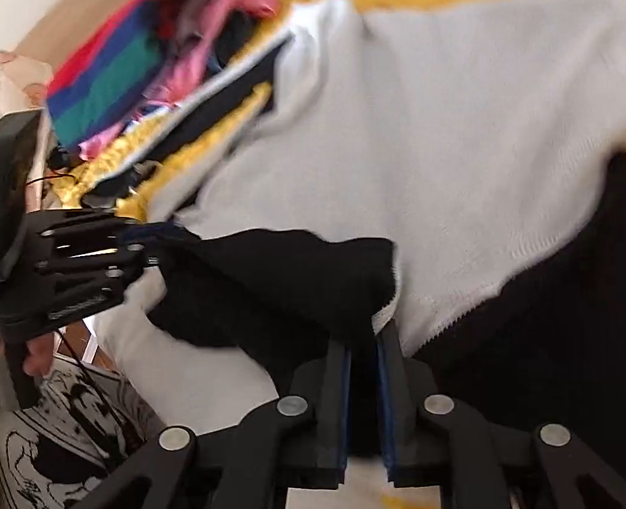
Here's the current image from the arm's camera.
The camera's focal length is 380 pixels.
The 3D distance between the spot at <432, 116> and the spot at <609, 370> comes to 5.9 inches.
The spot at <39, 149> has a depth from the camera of 24.3 inches.
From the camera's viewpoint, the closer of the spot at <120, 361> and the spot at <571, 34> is the spot at <571, 34>.
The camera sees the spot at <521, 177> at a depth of 5.2 inches.
